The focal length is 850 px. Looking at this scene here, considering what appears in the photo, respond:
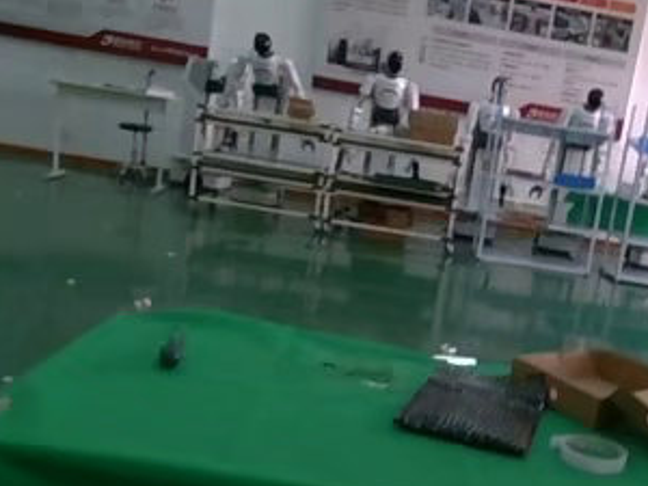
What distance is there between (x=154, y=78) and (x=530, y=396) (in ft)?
22.895

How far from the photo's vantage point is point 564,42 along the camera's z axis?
299.22 inches

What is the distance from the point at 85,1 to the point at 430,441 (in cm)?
734.5

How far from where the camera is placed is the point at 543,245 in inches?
275.22

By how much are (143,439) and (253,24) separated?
23.375ft

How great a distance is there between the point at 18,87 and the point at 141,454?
24.433 ft

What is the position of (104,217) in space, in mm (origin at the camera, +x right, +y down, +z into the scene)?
(-1524, -164, 6363)

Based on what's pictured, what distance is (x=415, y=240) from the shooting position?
7.059 meters

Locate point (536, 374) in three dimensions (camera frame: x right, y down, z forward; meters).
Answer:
(0.325, 0.201, 1.259)

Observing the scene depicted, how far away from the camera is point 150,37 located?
7.719 m

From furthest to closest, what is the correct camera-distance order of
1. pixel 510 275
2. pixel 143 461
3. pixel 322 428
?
pixel 510 275 > pixel 322 428 > pixel 143 461

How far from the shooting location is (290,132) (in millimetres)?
7186

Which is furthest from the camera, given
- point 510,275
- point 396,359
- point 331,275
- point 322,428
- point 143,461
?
point 510,275

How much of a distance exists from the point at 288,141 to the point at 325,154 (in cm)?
32.3

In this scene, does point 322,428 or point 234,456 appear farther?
point 322,428

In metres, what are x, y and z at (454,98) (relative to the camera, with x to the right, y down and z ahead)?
(1.187, -1.292, 7.719)

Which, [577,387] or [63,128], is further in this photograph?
[63,128]

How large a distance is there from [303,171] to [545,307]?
2548 millimetres

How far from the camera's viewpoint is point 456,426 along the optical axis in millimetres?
1060

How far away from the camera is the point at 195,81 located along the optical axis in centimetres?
760.0

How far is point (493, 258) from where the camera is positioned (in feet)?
22.172

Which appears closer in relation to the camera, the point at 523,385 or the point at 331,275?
the point at 523,385

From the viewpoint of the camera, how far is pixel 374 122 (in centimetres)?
725.9
